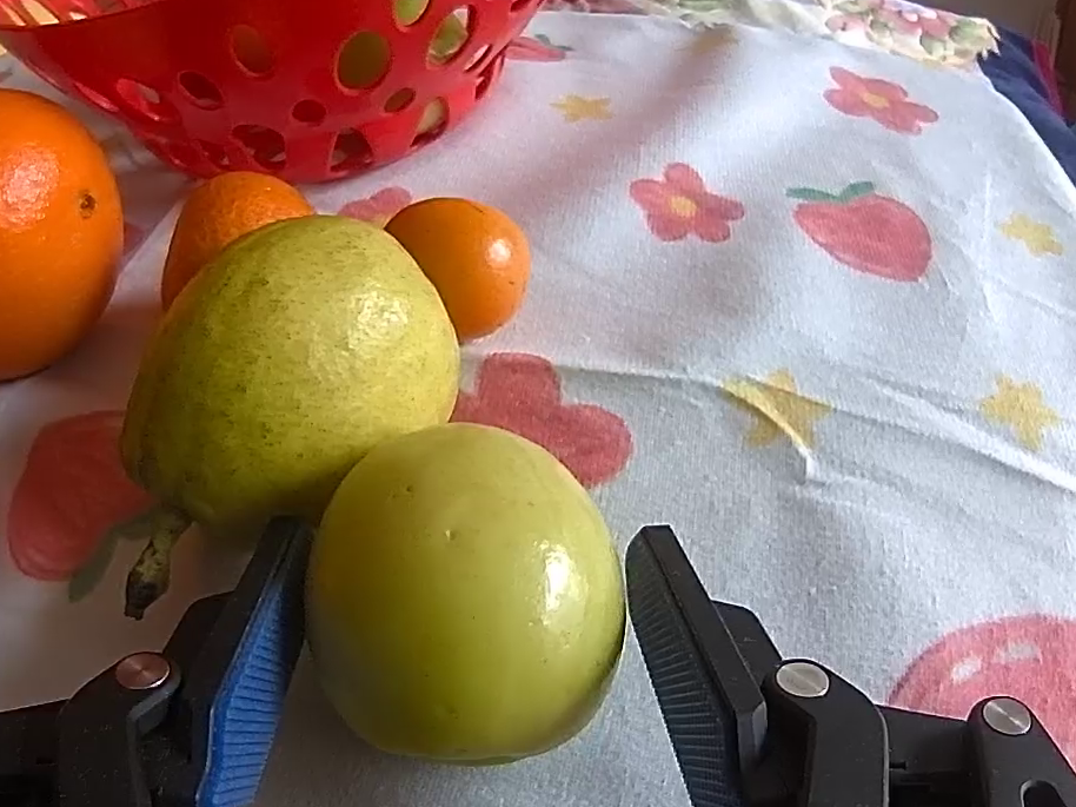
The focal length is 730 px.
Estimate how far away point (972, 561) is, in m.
0.122
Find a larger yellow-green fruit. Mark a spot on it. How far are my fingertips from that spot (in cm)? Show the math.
Where the fingertips would meet: pixel (476, 544), depth ≈ 12.9 cm
Larger yellow-green fruit: pixel (296, 368), depth ≈ 11.4 cm
Ahead = object depth − fingertip depth = 11.4 − 12.9 = -1.5 cm
Right of the fingertips ≈ -2.9 cm
Down from the fingertips ≈ -3.3 cm
Straight-line distance = √(ahead² + right² + down²) = √((-1.5)² + (-2.9)² + (-3.3)²) = 4.6 cm
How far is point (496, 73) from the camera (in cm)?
25.2
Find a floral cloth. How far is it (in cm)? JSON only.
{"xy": [843, 391], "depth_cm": 15.8}
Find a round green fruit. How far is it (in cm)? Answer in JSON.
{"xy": [466, 591], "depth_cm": 8.8}
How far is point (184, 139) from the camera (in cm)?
20.4
